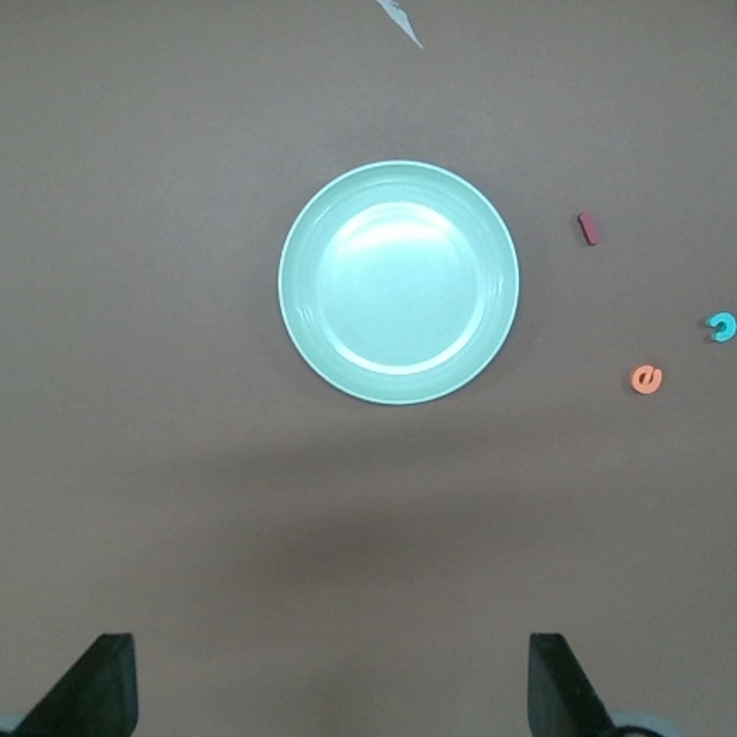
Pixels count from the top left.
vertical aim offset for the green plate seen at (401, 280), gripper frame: 12.4 centimetres up.
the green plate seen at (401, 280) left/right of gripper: Right.
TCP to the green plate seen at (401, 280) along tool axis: 41.1 centimetres.
